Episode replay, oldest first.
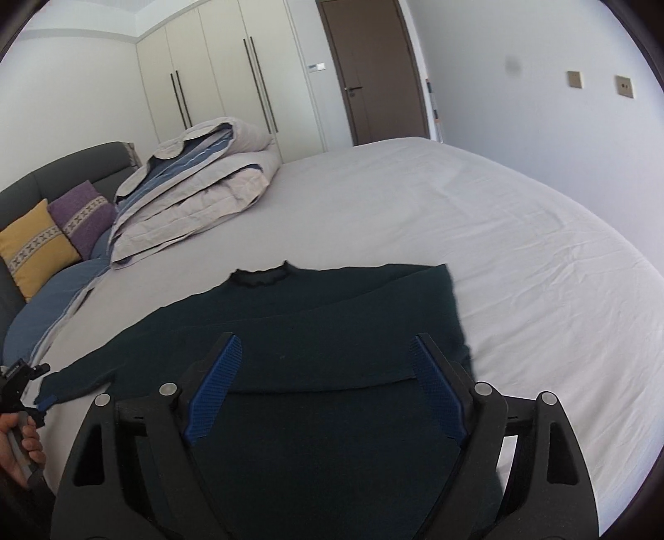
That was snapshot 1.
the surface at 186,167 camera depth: 75 cm.
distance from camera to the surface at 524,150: 116 cm.
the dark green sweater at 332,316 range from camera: 31 cm.
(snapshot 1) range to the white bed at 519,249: 32 cm.
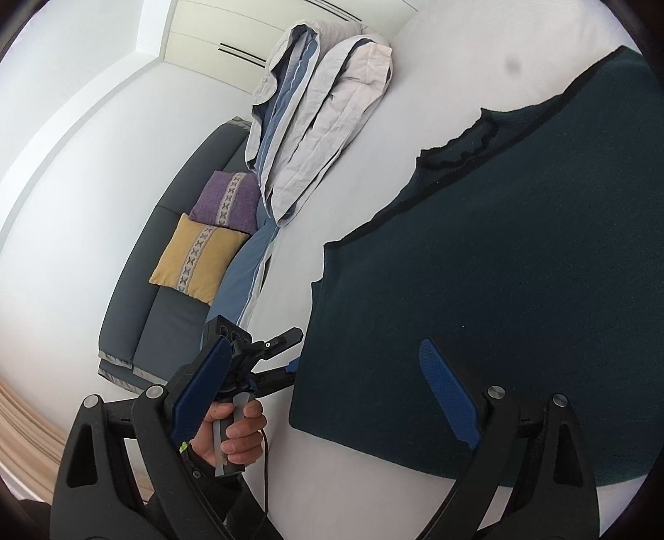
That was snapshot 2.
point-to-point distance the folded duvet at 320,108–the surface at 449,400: 73 cm.
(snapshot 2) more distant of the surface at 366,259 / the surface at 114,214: The surface at 114,214.
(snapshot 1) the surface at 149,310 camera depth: 46 cm.
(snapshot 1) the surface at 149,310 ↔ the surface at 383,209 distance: 56 cm.
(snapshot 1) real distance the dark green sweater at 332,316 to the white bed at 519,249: 30 cm.
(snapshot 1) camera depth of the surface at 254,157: 80 cm.
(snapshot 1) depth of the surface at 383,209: 55 cm.
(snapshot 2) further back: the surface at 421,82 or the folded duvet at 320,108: The folded duvet at 320,108.
